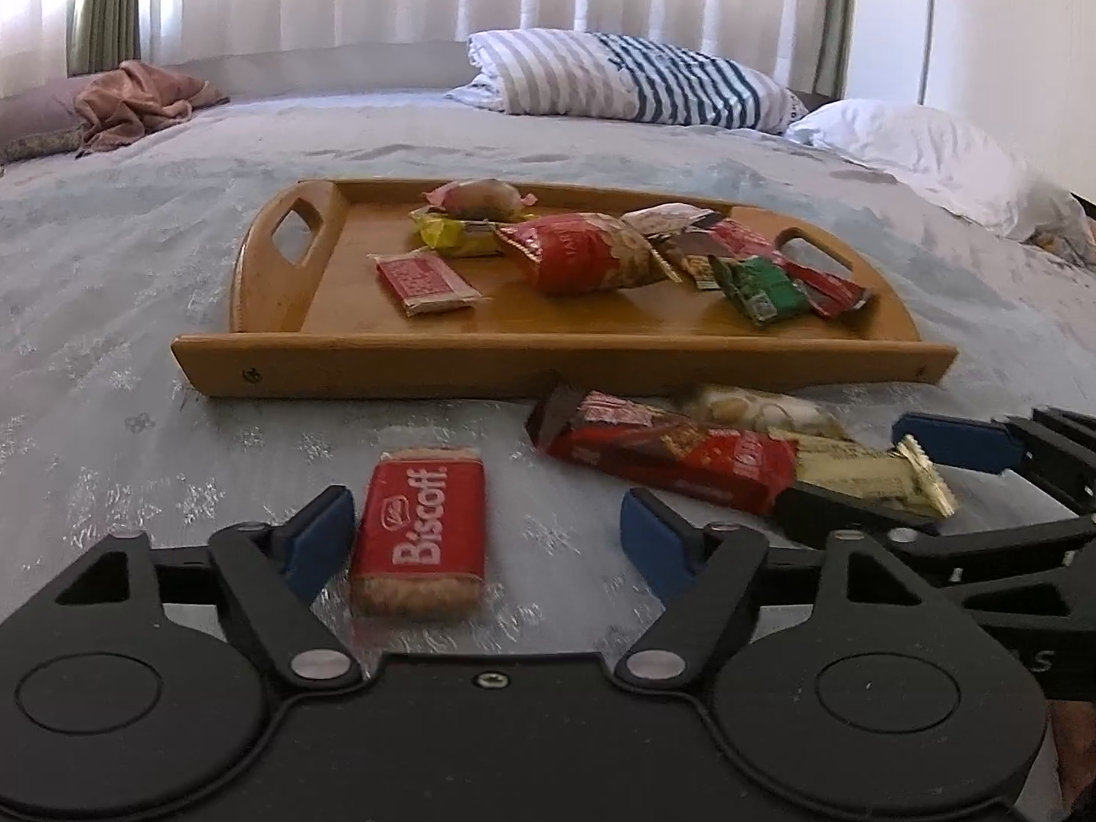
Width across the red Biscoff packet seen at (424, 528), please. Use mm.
35 mm

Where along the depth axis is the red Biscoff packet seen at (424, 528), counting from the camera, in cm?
15 cm

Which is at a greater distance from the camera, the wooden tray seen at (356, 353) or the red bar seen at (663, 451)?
the wooden tray

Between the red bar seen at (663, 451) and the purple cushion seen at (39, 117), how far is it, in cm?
130 cm

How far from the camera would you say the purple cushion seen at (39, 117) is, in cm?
82 cm

